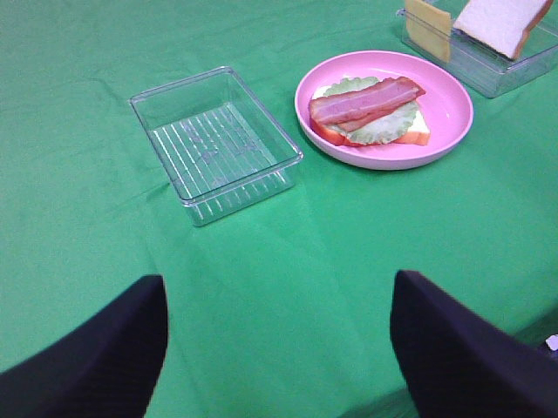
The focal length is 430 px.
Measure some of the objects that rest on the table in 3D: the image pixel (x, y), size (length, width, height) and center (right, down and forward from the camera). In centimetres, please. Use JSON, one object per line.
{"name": "clear plastic basket", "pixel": [222, 153], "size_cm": [19.2, 13.0, 5.1], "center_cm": [-7.3, -8.0, 49.0]}

